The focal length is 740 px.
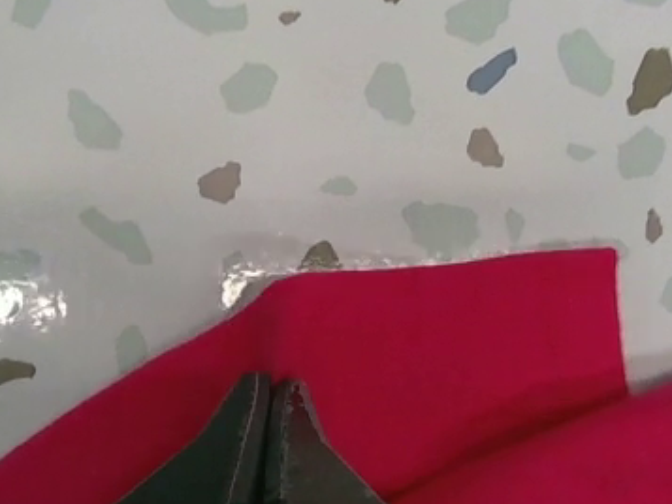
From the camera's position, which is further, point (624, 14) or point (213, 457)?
point (624, 14)

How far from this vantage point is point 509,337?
7.14 inches

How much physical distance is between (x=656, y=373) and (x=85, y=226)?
149 millimetres

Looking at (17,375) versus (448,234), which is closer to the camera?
(17,375)

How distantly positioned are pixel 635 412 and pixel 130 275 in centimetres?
12.5

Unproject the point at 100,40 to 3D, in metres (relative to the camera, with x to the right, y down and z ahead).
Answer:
(-0.054, -0.048, 0.167)

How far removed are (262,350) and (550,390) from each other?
2.87 inches

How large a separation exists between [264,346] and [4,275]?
6.0 centimetres

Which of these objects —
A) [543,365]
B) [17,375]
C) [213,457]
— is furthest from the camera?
[543,365]

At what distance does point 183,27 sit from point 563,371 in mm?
124

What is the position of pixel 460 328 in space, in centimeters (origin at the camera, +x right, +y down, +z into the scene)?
(3.0, 1.9, 17.9)

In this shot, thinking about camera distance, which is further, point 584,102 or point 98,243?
point 584,102

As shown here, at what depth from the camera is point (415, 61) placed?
184 millimetres

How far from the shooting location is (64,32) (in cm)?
16.5

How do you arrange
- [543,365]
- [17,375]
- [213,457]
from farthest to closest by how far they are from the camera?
[543,365]
[17,375]
[213,457]

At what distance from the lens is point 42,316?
0.161 m

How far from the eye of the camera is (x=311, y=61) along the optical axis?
0.583 ft

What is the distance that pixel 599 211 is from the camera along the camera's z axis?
193mm

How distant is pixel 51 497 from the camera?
15.4 cm

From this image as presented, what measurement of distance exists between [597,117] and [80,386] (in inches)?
5.73

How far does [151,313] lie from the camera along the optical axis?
166 mm

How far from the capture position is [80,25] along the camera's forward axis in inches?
6.53

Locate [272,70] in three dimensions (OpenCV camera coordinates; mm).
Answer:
(-15, -43, 175)
